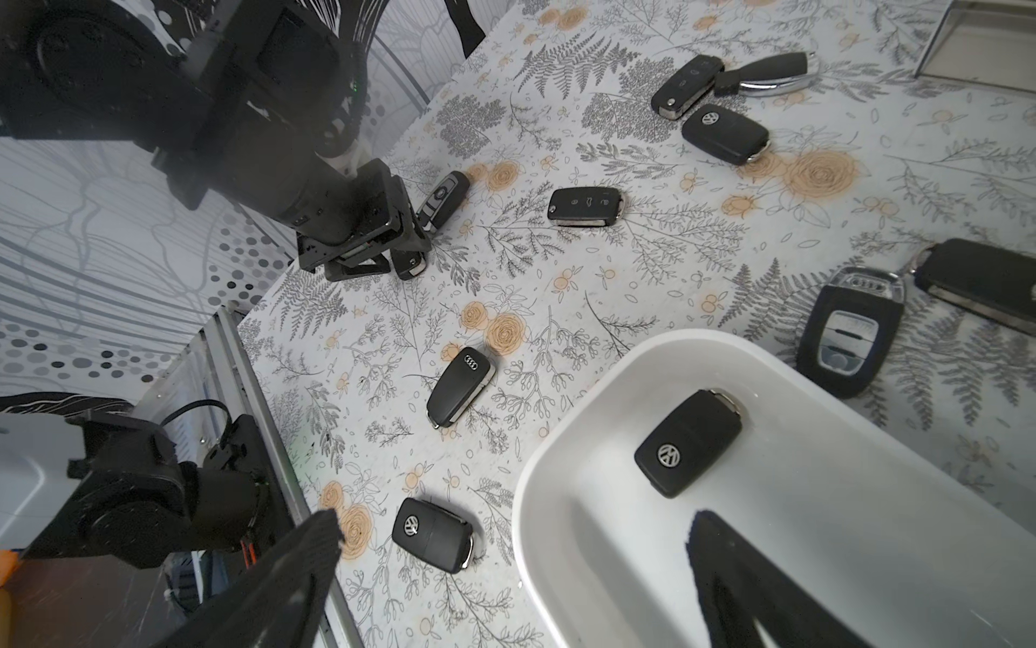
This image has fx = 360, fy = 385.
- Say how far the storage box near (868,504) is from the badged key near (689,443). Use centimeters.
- approximately 9 cm
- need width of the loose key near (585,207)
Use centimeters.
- approximately 4 cm
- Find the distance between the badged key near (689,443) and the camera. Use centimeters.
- approximately 22 cm
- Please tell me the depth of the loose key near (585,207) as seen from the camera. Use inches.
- approximately 13 in
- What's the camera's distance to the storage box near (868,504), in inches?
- approximately 7 in
